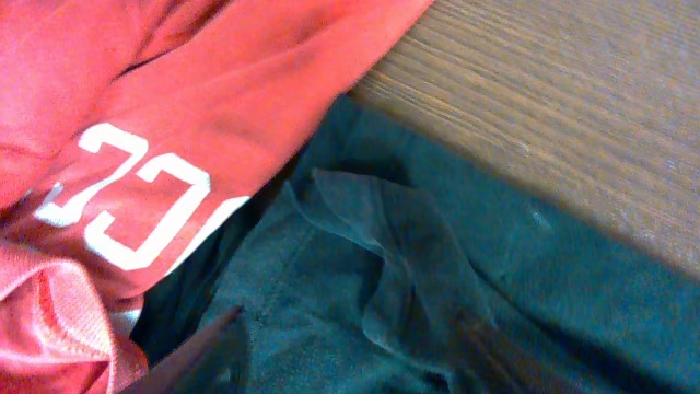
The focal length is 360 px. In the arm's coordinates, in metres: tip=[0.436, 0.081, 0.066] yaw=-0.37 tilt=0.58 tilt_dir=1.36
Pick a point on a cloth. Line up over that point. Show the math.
Cloth: pixel (399, 246)
Where the gripper would land: (361, 294)
Offset right in the image ≈ 0.015 m
Offset up in the image ≈ 0.020 m
Image right, in the arm's axes = (cos(yaw), sin(yaw)) = (cos(-0.37), sin(-0.37)) = (0.932, -0.362)
Image up, in the arm's axes = (-sin(yaw), cos(yaw)) = (0.362, 0.932)
Move = offset right × image right + offset up × image up = 0.015 × (0.932, -0.362) + 0.020 × (0.362, 0.932) = (0.021, 0.013) m
New position = tip + move = (0.436, 0.081) + (0.021, 0.013) = (0.457, 0.094) m
Distance to move = √(0.021² + 0.013²) = 0.025 m
Lined up to begin with (within 0.02 m)? 0.025 ≥ 0.02, so no
